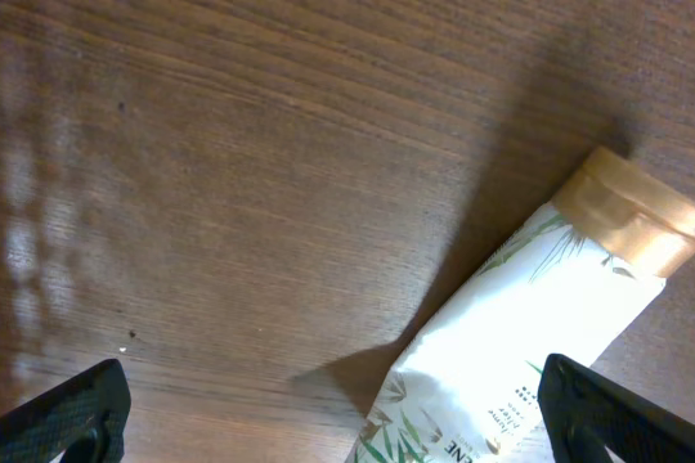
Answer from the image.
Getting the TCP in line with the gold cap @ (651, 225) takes 10.3 cm right and 1.5 cm up.
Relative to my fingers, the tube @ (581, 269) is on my right.
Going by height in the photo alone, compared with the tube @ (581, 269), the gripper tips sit lower.
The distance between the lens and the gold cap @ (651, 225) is 13.4 cm.
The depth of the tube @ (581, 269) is 14.7 cm.
